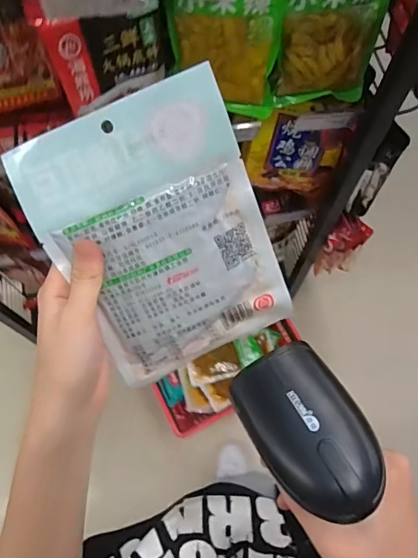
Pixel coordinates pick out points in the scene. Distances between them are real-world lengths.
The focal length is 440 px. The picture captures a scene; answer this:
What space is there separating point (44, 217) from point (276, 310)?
0.183 meters

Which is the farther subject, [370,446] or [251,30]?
[251,30]

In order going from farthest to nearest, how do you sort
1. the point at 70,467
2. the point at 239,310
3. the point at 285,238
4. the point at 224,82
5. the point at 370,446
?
the point at 285,238
the point at 224,82
the point at 239,310
the point at 70,467
the point at 370,446

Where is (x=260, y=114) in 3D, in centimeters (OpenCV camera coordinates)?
(7.8, -25.0, 66.4)

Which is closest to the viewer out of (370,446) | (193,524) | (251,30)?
(370,446)

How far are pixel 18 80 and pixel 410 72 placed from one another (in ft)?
1.780

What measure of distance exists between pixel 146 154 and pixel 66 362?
0.455 ft

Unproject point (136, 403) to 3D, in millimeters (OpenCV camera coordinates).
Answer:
(-210, 359, 1293)

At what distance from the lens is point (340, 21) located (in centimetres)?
59.2

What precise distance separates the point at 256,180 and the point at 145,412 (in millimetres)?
756

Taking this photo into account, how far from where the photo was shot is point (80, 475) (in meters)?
0.310

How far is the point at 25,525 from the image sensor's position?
0.290 metres

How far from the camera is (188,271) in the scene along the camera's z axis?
30.8 cm

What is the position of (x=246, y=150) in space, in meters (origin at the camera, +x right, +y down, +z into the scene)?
(0.071, -0.246, 0.840)

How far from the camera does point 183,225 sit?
295mm

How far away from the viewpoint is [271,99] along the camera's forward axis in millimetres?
672

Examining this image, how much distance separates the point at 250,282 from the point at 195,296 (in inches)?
1.68

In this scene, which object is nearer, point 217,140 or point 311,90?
point 217,140

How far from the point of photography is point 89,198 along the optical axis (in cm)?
28.3

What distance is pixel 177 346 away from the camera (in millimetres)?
338

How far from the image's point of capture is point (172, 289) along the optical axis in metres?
0.312

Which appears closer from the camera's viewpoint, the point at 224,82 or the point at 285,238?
the point at 224,82

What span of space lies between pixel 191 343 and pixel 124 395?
3.350ft
